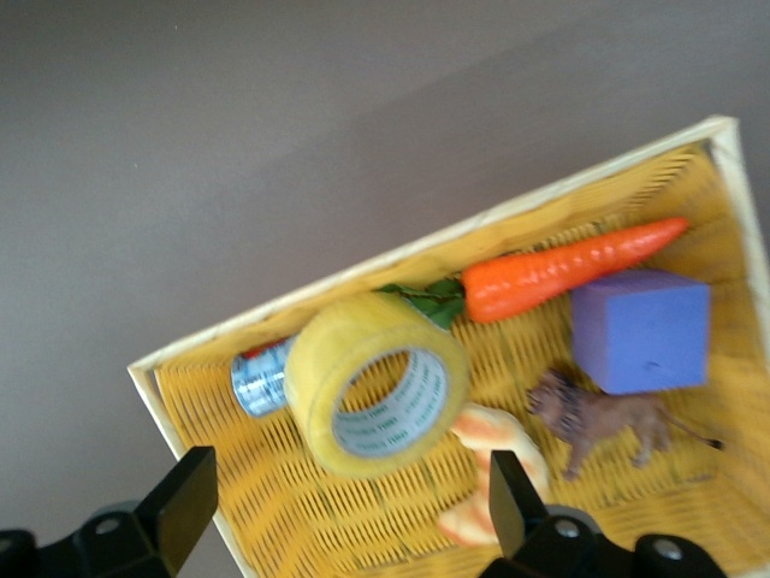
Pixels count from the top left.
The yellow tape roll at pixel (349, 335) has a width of 10.5 cm.
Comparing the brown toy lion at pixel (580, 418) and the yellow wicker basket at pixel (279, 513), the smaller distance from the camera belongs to the brown toy lion.
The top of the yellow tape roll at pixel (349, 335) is 10.1 cm above the table.
